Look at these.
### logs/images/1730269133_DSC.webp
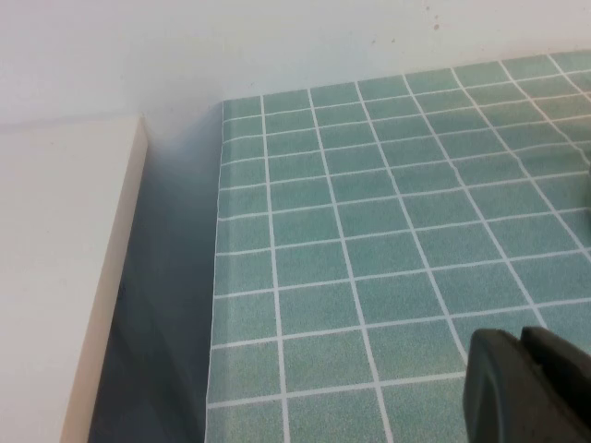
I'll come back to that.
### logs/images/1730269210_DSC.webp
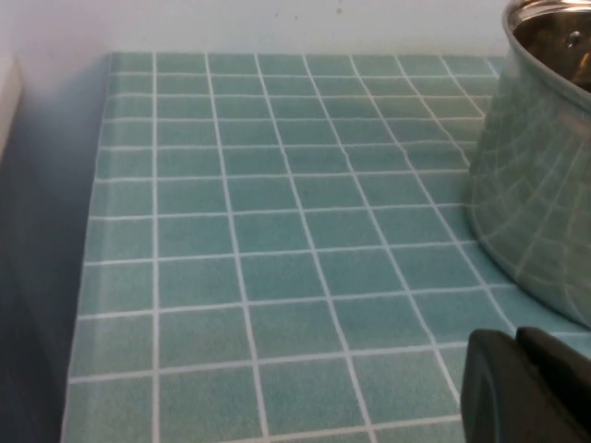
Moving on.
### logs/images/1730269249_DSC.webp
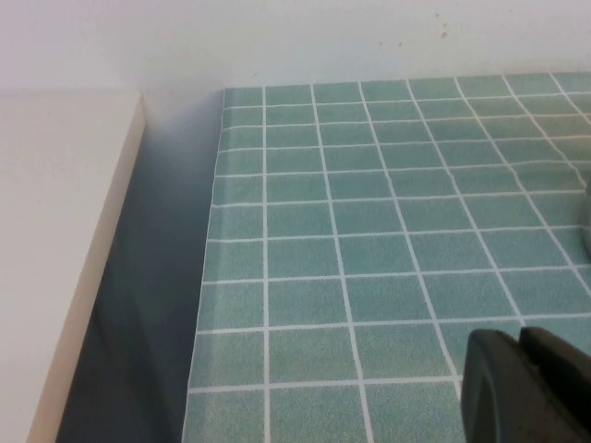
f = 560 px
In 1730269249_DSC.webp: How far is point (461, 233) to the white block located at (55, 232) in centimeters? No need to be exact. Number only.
30

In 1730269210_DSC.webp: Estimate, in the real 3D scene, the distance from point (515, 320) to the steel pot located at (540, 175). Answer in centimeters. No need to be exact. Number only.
9

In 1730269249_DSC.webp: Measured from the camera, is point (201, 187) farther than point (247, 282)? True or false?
true

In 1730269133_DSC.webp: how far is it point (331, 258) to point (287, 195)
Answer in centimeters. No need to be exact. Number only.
9

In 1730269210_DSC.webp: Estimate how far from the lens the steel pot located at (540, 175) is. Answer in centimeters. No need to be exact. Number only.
33

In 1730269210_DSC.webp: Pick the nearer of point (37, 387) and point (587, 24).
point (587, 24)

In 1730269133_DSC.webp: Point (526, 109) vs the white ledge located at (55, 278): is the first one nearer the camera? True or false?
false

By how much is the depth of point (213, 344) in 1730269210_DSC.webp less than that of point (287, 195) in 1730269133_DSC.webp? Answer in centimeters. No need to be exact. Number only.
15

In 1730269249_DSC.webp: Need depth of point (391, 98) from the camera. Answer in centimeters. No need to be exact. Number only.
58

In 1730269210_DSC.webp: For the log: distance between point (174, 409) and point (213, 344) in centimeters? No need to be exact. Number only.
4

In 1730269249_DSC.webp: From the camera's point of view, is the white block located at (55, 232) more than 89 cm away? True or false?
false

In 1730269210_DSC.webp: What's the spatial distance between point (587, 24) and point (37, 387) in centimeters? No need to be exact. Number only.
66

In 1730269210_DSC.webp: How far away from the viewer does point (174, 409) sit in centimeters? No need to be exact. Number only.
28

